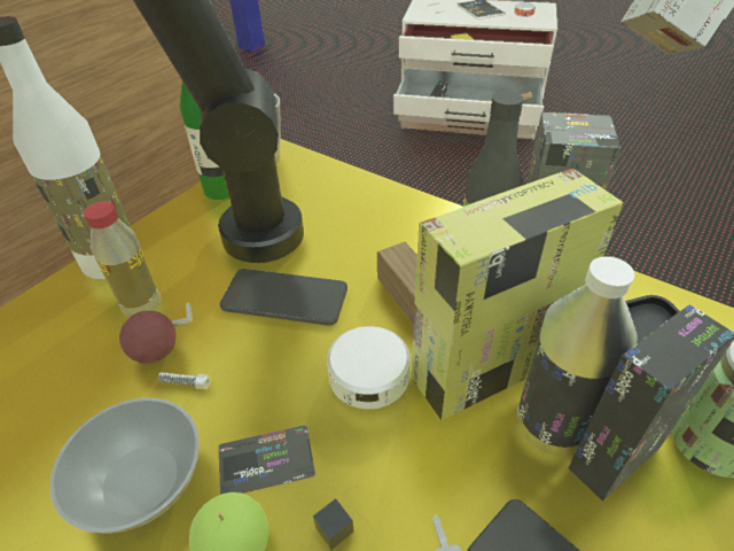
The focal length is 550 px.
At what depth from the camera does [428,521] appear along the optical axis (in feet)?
1.530

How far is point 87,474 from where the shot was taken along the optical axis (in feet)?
1.605

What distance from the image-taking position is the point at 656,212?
2.111m

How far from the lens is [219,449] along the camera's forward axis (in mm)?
519

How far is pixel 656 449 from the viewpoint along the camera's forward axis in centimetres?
49.4

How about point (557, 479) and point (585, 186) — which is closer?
point (585, 186)

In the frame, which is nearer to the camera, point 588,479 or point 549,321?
point 549,321

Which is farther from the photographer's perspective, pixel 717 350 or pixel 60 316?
pixel 60 316

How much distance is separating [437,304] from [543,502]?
19.9 centimetres

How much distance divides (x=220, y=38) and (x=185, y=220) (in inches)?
11.93

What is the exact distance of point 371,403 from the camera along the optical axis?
0.536 metres

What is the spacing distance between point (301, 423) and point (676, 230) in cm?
195.3

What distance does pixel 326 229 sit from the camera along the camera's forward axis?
0.757 metres

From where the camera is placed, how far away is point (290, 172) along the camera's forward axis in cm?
86.1

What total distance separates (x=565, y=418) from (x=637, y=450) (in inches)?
2.34

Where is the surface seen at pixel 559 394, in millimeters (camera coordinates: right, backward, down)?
(158, -449, 98)

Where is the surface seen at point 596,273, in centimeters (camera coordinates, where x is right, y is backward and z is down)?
(16.4, -39.0, -0.1)

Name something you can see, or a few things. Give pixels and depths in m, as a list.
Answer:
- box (500, 282): 0.431 m
- bowl (125, 466): 0.506 m
- bolt (182, 379): 0.567 m
- can (368, 367): 0.541 m
